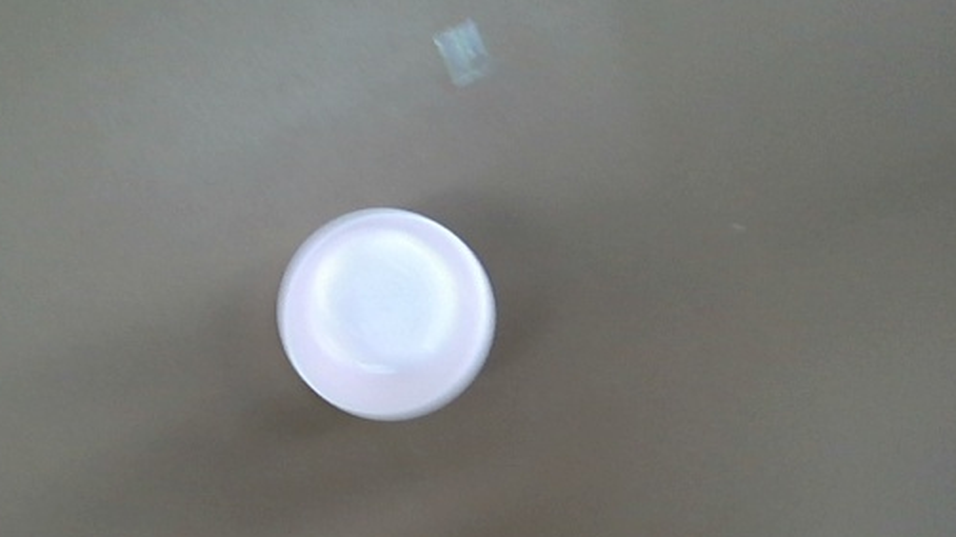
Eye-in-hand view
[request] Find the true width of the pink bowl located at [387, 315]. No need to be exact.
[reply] I'd estimate 13 centimeters.
